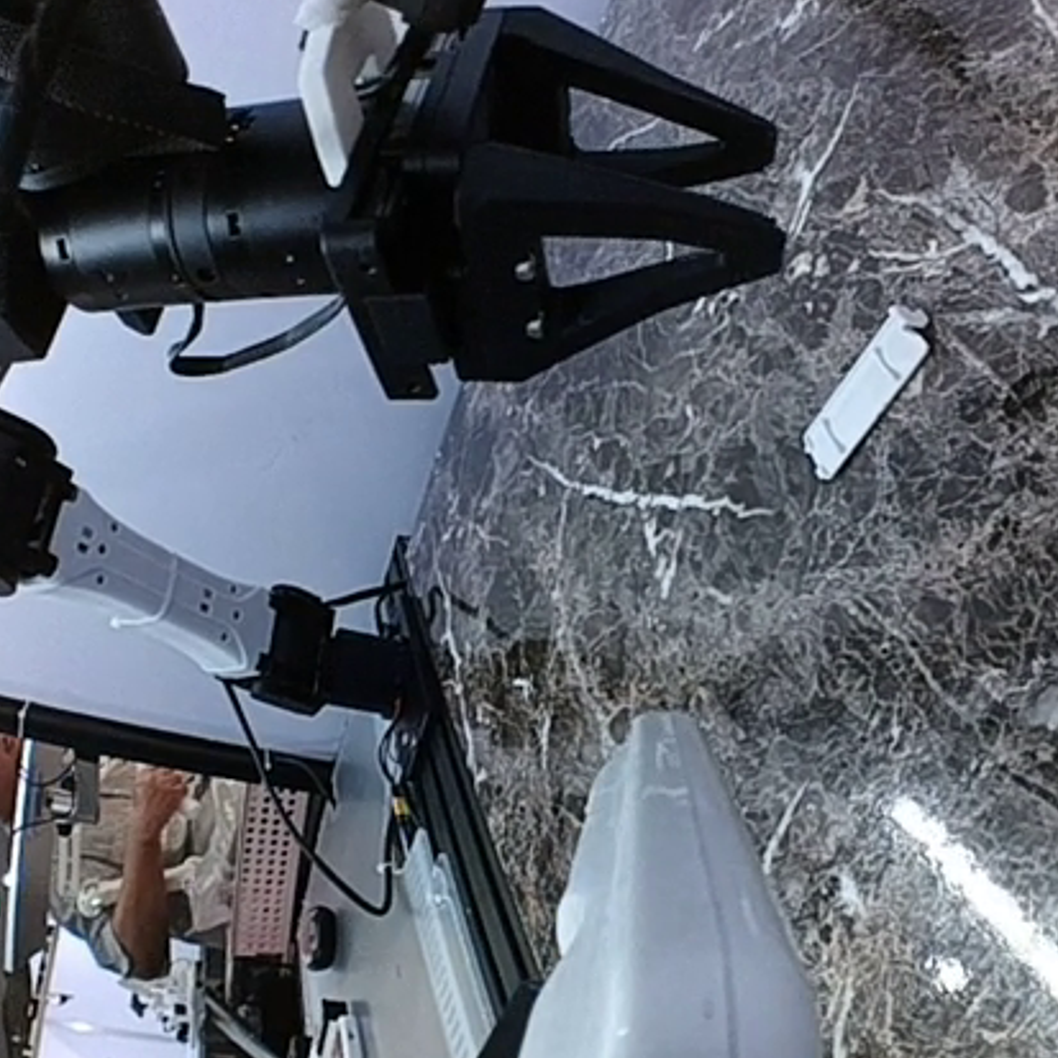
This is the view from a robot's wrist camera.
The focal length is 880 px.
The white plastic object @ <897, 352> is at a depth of 258 millimeters.
